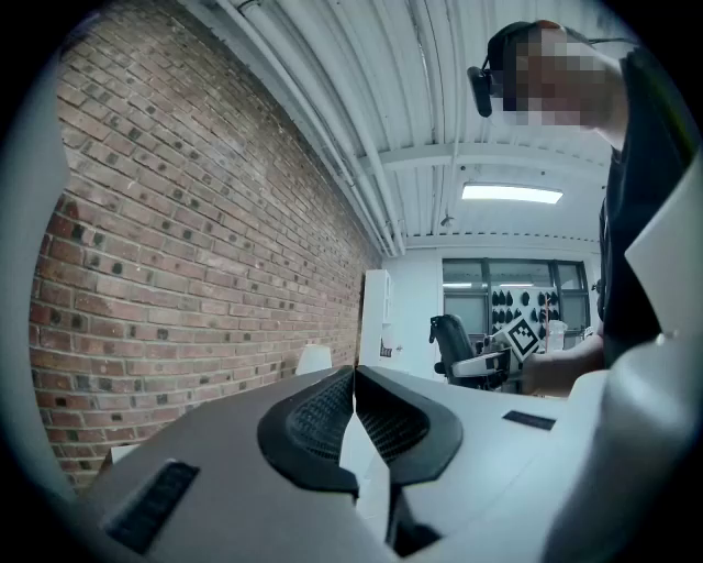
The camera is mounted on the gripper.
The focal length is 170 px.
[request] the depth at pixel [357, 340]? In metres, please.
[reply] about 2.043 metres
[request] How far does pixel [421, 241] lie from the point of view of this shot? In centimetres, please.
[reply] about 305.8 centimetres
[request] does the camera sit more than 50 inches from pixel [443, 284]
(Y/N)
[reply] Y
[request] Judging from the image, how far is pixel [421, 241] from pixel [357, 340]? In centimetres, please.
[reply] about 225.1 centimetres
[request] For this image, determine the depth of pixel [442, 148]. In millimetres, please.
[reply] about 1254 millimetres
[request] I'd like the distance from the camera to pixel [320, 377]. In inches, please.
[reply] about 3.6 inches
